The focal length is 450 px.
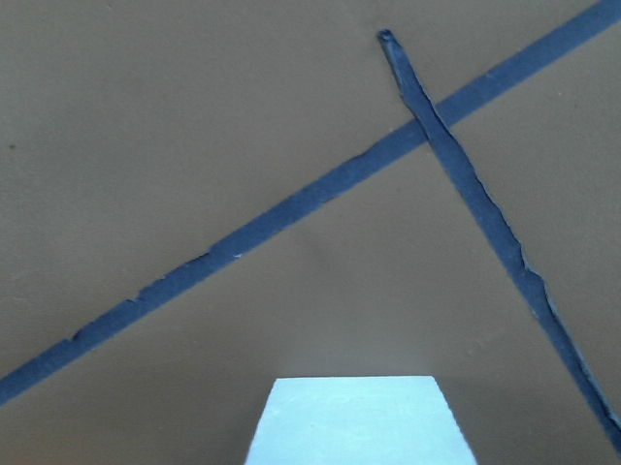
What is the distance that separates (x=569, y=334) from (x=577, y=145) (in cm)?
7.0

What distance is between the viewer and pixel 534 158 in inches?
6.49

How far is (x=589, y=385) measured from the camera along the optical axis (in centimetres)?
16.9

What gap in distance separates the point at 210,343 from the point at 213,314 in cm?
1.2

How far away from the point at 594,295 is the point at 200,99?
0.165 metres

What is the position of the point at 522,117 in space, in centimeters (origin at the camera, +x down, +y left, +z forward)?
(-4.3, -7.7, 16.4)

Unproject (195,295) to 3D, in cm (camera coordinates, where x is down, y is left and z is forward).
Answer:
(2.4, 4.5, 17.8)

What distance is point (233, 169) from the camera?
17.3cm

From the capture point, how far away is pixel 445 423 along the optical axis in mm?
135

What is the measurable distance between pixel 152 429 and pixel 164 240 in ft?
0.255

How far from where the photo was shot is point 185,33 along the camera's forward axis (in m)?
0.171

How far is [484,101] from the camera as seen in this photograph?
16.5 centimetres

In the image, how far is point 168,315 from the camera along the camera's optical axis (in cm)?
17.9

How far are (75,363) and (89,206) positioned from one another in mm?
65

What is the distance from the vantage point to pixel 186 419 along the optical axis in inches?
7.16

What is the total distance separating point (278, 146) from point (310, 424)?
0.098 meters

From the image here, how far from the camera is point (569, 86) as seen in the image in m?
0.162

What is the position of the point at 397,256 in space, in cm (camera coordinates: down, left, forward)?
(0.8, -3.3, 17.1)
